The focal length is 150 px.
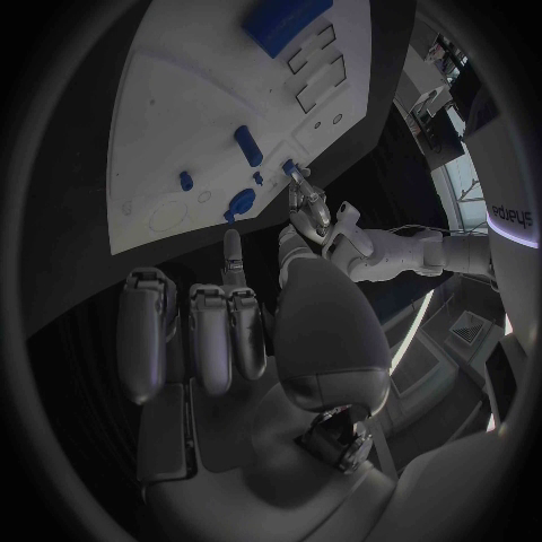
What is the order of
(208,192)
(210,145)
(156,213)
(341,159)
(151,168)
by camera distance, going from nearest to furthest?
(151,168), (210,145), (156,213), (208,192), (341,159)

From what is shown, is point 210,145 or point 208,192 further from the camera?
point 208,192

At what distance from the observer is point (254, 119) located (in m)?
0.132

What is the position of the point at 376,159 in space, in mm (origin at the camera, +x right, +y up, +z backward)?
(865, 703, -899)

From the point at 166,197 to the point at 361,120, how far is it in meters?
0.427

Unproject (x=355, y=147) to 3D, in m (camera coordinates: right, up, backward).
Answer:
(0.292, 0.328, -0.393)

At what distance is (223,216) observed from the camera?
1.027ft

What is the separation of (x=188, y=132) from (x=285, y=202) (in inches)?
17.40

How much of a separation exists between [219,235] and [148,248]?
0.679 feet

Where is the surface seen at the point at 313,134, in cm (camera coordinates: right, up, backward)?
(8.3, 19.6, -22.6)

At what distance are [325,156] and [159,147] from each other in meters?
0.394

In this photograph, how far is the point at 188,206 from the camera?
206mm

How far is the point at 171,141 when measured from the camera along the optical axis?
0.313 feet

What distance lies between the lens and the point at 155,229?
7.53 inches

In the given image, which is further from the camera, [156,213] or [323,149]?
[323,149]

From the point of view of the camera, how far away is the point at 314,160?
0.338 m

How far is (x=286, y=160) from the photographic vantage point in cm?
26.2

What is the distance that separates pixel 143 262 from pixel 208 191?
7.01 inches

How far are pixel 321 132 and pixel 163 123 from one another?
260mm

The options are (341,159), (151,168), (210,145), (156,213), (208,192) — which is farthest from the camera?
(341,159)

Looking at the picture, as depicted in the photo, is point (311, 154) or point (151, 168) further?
point (311, 154)

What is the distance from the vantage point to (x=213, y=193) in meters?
0.222

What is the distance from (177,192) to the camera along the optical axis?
168 millimetres
